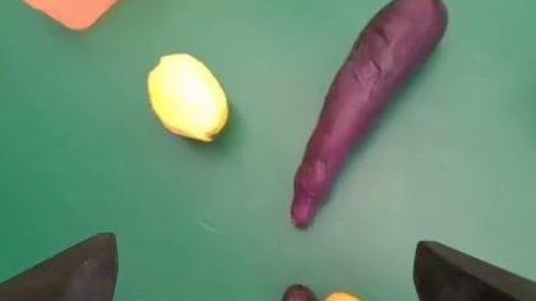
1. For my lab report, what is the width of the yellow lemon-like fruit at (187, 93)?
6.4 cm
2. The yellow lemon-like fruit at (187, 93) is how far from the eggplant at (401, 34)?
13.7 cm
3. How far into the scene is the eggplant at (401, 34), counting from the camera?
26.2 cm
